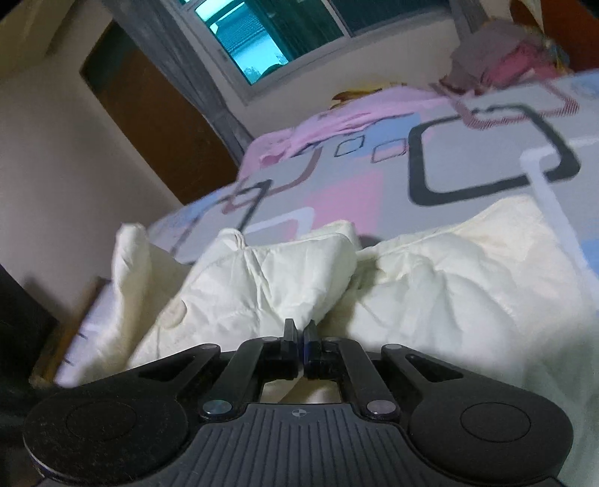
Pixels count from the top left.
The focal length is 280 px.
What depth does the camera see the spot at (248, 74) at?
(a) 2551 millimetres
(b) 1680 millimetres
b
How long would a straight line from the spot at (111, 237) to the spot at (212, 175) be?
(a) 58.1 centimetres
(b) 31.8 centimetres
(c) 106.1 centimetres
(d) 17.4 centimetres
c
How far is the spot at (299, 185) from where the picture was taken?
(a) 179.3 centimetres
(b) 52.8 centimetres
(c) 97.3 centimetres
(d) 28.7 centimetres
b
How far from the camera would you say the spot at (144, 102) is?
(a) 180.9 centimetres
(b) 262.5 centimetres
a
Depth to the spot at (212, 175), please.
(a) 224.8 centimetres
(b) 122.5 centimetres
a
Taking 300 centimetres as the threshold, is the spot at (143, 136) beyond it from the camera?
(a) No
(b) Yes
a
